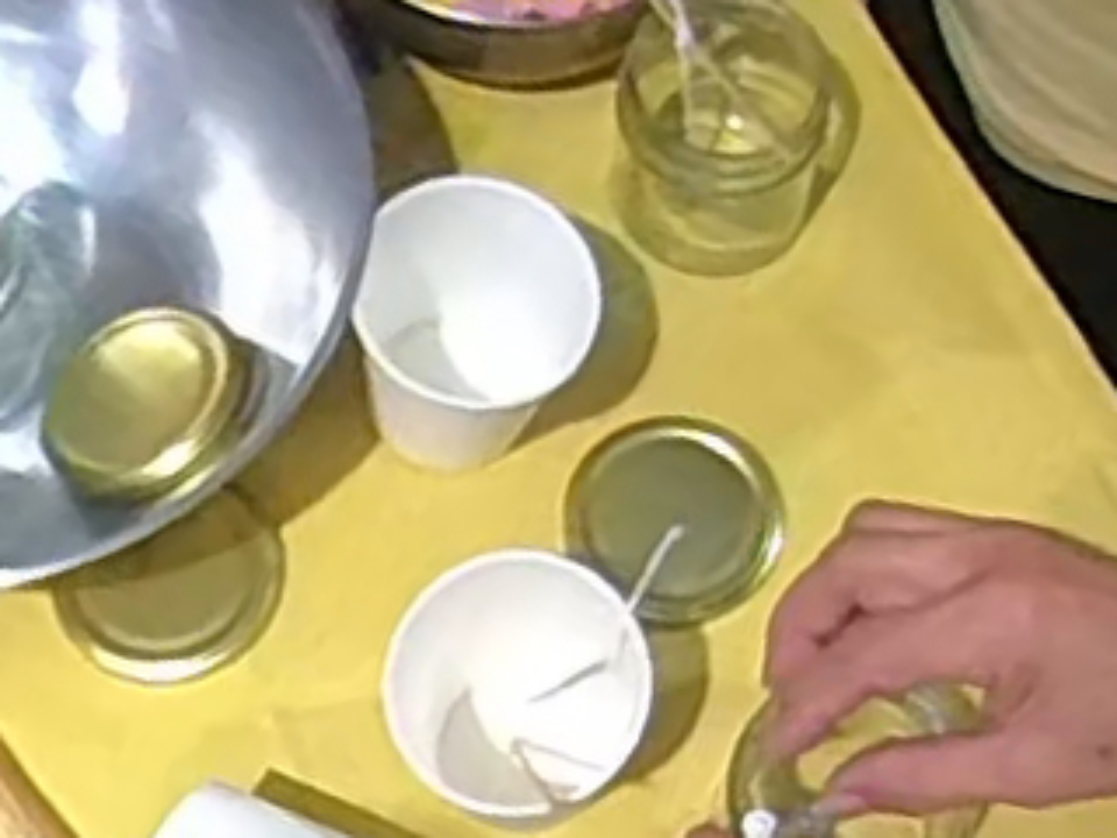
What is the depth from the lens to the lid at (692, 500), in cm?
64.0
